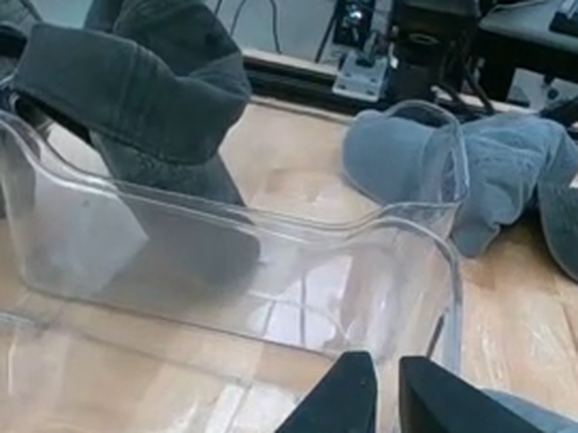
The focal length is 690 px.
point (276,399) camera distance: 0.340 m
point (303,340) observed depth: 0.383 m
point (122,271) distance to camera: 0.382 m
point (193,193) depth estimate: 0.360 m
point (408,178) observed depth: 0.553 m
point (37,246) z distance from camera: 0.388 m
